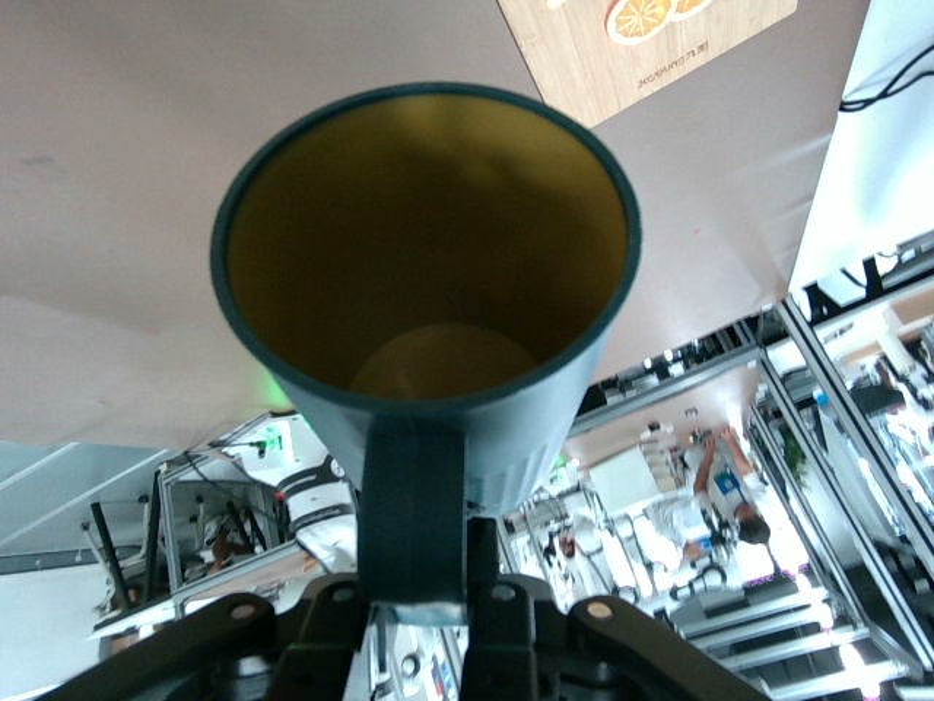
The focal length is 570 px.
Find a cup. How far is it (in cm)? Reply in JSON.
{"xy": [426, 249], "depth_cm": 16.9}
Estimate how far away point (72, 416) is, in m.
0.804
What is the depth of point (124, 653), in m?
0.097
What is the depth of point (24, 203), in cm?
46.2
